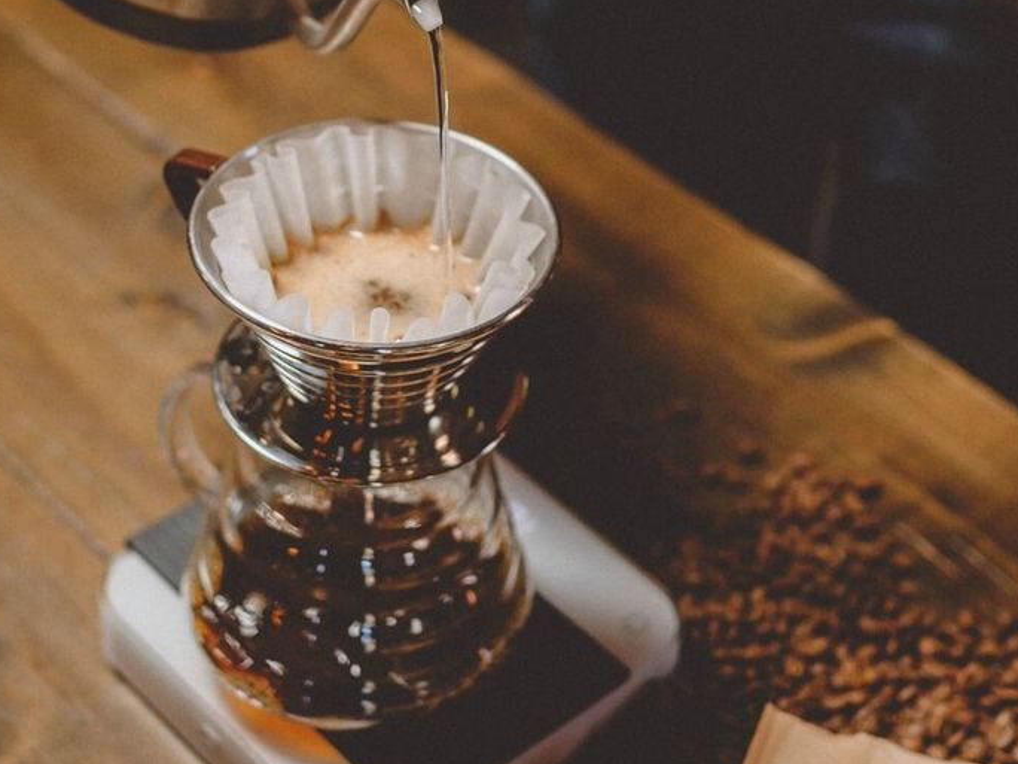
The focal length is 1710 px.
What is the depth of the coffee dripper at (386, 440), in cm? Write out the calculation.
Edges: (363, 123), (356, 731)
Real size ≈ 32.2 cm
Size in pixels = √((363 - 356)² + (731 - 123)²) = 608 px
Distance = focal length · real size / size in pixels = 1710 · 32.2 / 608 = 90.6 cm
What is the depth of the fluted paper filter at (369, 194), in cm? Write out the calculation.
Edges: (189, 235), (556, 235)
Real size ≈ 19.2 cm
Size in pixels = 556 - 189 = 367 px
Distance = focal length · real size / size in pixels = 1710 · 19.2 / 367 = 89.5 cm
